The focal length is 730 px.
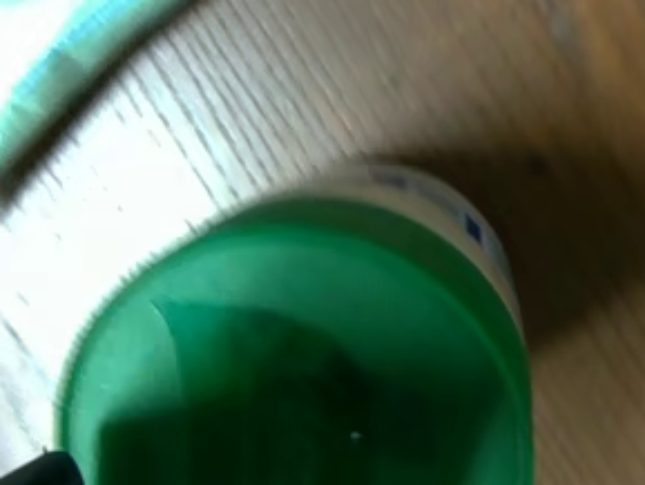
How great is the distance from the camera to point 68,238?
193 millimetres

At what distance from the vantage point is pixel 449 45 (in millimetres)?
163

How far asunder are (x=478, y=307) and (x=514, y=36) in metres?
0.093

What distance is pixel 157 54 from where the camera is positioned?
17.8cm

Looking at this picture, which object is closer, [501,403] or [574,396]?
[501,403]

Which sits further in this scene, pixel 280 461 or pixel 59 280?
pixel 59 280

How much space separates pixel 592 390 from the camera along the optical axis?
171 mm

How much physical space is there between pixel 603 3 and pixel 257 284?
0.111m

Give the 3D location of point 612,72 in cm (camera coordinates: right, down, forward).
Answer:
(6.6, -3.8, 15.6)

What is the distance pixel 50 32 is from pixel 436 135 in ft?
0.278

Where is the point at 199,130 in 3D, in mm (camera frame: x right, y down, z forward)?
(-29, -27, 180)

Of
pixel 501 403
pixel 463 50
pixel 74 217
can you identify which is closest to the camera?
pixel 501 403

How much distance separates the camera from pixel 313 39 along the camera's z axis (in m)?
0.169

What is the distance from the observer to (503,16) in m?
0.159

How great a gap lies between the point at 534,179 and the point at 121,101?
10.0cm

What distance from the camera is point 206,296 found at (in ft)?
0.304

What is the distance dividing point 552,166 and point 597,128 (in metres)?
0.013

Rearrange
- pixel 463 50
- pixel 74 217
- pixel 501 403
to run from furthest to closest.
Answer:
pixel 74 217 → pixel 463 50 → pixel 501 403

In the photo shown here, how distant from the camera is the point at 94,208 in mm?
190

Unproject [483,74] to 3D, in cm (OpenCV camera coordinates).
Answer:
(3.7, -3.8, 16.2)

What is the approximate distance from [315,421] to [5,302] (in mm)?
135

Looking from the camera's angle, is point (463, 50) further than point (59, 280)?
No

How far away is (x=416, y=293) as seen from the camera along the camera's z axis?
0.086 metres
